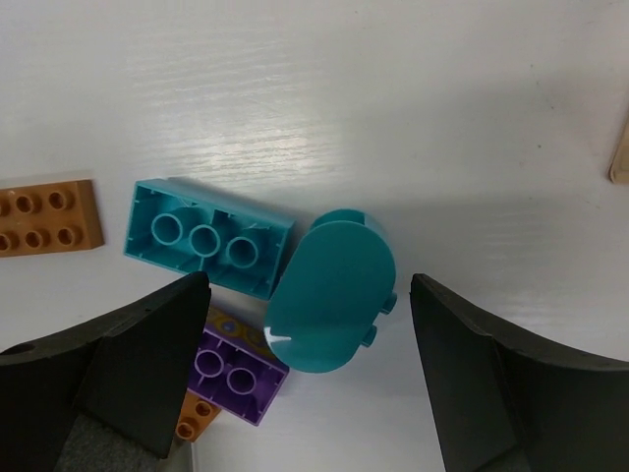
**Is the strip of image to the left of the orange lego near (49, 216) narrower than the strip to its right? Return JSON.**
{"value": "yes"}

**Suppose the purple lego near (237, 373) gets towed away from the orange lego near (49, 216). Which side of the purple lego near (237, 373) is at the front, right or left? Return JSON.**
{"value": "right"}

